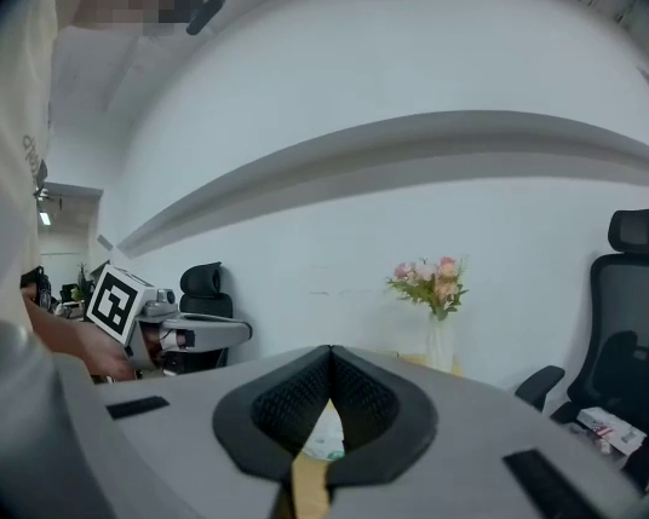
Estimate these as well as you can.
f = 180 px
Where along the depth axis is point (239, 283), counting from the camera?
852 millimetres.
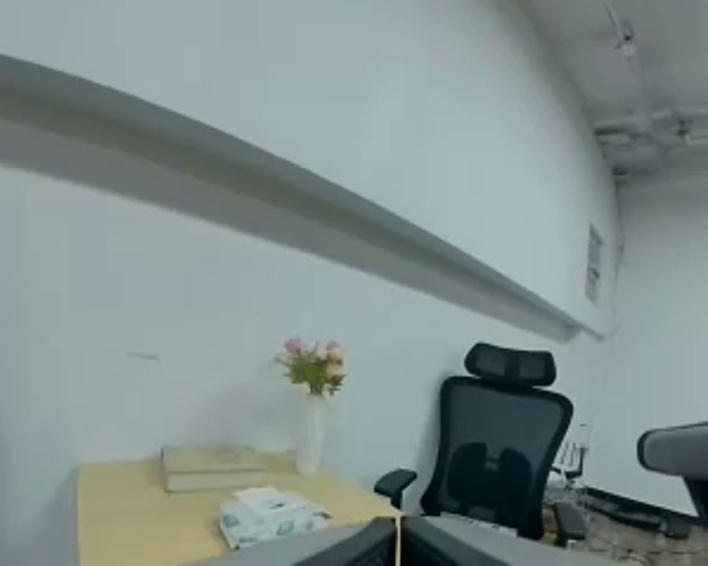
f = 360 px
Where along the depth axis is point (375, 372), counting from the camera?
1209 millimetres.
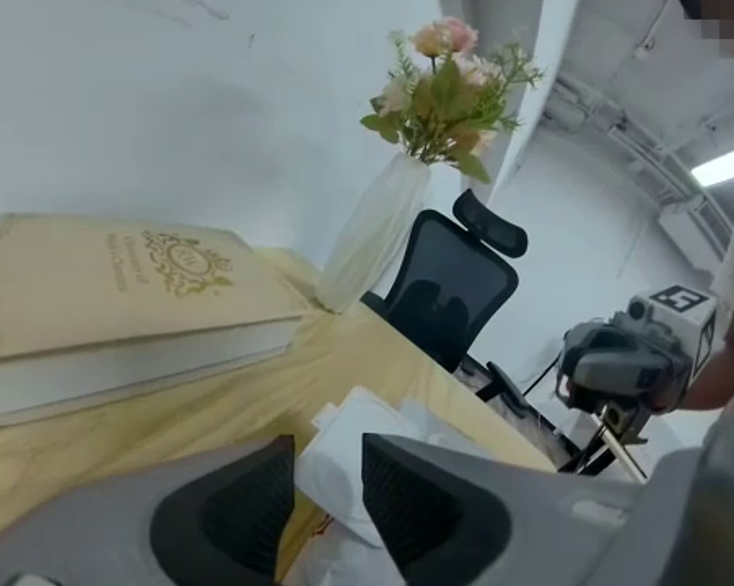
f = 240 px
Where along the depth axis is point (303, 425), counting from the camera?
151 millimetres.
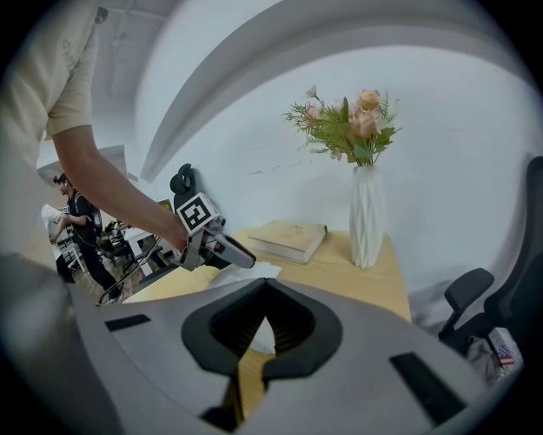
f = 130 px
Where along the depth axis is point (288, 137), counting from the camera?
414 millimetres.
